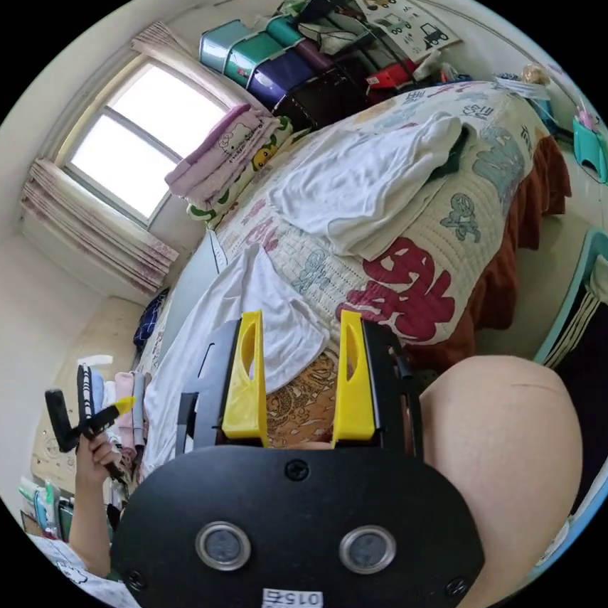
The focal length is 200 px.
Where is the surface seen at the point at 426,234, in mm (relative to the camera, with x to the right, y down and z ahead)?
(139, -81, 198)

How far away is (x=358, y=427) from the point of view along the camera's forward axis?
0.189 feet

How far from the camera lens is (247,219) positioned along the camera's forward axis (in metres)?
0.720

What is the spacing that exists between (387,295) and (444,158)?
185mm

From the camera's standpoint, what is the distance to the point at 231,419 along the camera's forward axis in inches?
2.34

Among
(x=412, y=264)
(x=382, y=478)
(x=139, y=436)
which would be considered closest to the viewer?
(x=382, y=478)

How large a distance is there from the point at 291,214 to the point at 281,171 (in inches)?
24.26

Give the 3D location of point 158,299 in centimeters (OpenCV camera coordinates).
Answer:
(-141.8, -6.0, 165.9)

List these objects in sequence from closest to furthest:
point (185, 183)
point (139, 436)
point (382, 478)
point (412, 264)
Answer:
point (382, 478)
point (412, 264)
point (139, 436)
point (185, 183)

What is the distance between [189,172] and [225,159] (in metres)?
0.243

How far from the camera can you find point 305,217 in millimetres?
333

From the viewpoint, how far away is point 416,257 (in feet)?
0.652

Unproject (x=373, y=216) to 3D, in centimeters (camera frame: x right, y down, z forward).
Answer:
(7.9, -10.0, 21.1)

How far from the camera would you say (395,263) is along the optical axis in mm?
209

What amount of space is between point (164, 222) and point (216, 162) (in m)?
0.951

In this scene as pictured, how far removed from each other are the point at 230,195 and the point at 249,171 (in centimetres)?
20.5

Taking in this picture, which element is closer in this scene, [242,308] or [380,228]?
[380,228]

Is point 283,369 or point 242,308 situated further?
point 242,308

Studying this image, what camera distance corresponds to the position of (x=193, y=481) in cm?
3.6

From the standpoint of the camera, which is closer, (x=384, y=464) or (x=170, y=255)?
(x=384, y=464)

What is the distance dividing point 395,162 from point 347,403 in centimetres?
27.6

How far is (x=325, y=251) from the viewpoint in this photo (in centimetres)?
28.1

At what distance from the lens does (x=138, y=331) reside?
1.414 m
